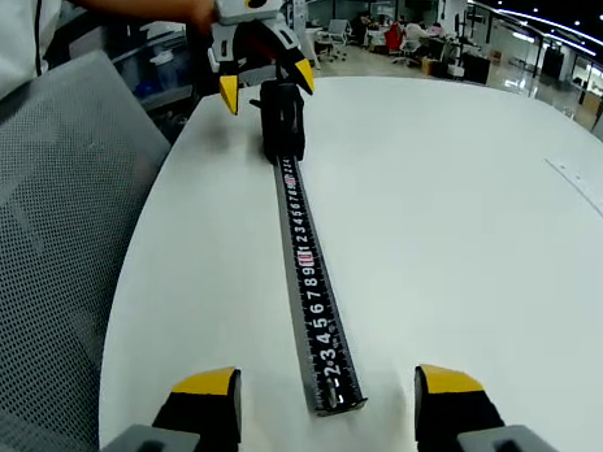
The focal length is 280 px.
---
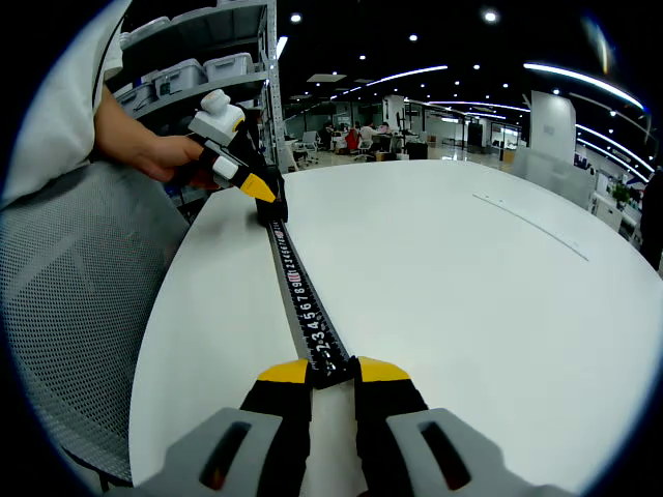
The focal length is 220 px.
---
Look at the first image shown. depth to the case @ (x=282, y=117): 27 cm
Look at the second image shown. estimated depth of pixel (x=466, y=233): 26 cm
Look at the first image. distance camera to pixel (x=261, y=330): 16 cm
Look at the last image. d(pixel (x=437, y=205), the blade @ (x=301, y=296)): 30 cm
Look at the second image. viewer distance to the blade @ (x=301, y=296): 17 cm
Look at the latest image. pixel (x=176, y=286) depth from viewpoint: 20 cm
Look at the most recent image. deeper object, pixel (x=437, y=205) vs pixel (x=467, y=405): Pixel (x=437, y=205)
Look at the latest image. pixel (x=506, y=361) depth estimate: 10 cm
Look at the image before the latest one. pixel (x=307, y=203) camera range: 23 cm
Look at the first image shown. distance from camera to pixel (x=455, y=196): 24 cm
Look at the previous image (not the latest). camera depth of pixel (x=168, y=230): 23 cm
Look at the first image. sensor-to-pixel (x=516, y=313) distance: 14 cm
